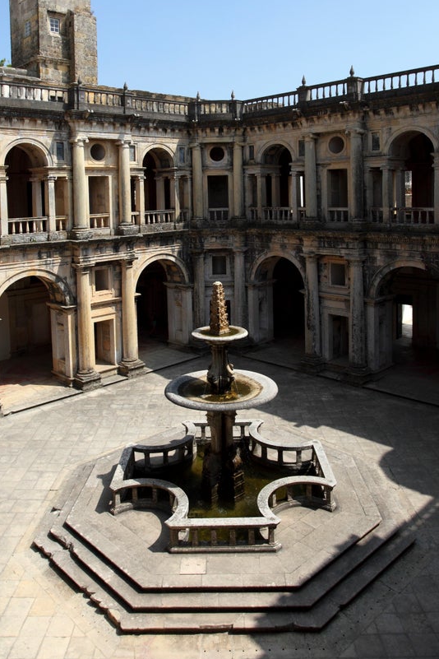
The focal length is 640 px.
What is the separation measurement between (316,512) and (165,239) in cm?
1924

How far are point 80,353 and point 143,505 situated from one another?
13.1 metres

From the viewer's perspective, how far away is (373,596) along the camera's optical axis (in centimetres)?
1547

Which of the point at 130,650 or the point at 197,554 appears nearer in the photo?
the point at 130,650

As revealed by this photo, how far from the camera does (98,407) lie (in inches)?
1105

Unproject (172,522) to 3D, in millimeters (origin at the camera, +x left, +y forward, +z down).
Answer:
(1199, 16581, 4880)

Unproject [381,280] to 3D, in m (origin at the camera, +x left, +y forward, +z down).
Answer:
(-7.38, 29.28, -2.27)

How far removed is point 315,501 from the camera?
18.7 meters

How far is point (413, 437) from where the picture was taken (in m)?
24.0

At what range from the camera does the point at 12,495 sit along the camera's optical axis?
66.7ft

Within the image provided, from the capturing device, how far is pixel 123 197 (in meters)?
31.2

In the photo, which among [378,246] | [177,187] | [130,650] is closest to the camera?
[130,650]

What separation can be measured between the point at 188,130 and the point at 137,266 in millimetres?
8011

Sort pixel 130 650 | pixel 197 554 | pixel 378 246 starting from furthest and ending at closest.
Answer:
pixel 378 246
pixel 197 554
pixel 130 650

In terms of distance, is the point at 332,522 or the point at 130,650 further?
the point at 332,522

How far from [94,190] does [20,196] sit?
530cm

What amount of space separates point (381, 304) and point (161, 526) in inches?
652

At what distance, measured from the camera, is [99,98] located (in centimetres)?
2981

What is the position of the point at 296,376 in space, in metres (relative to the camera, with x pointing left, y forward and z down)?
(-3.74, 31.44, 2.26)

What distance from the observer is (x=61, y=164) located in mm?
28819

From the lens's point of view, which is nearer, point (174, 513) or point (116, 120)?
point (174, 513)

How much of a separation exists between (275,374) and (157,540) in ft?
50.9

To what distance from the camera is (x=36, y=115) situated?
27.3m
